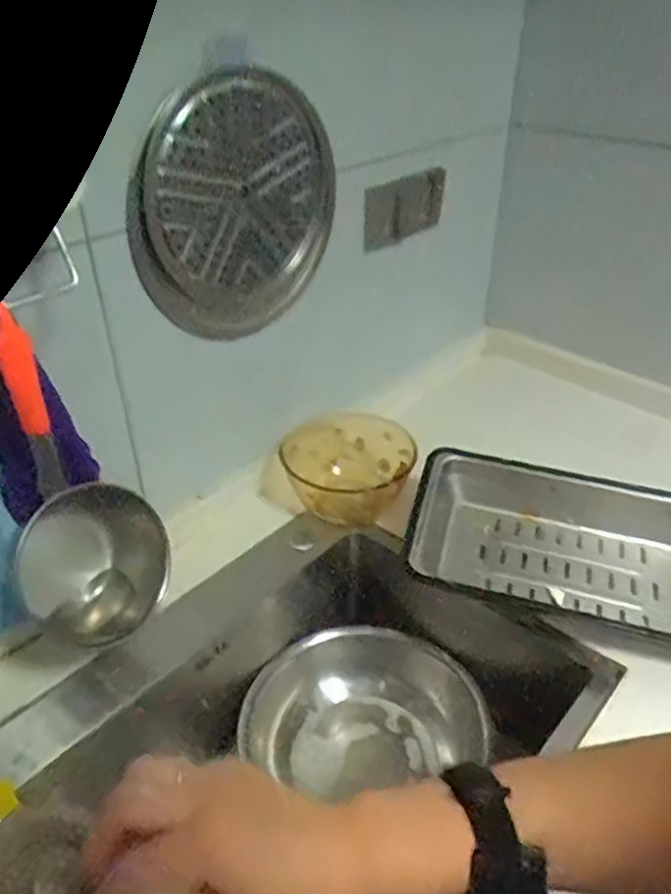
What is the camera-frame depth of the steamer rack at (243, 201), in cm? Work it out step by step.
Edges: (230, 66), (230, 340)
Physical span parallel to the image plane ≈ 29.0 cm
Apparent span = 340 - 66 = 274 px
Focal length ≈ 680 px
Depth = focal length * physical span / apparent span = 680 * 29.0 / 274 = 72.0 cm
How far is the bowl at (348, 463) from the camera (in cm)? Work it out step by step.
Edges: (277, 453), (417, 453)
Physical span parallel to the image plane ≈ 18.6 cm
Apparent span = 417 - 277 = 140 px
Depth = focal length * physical span / apparent span = 680 * 18.6 / 140 = 90.3 cm
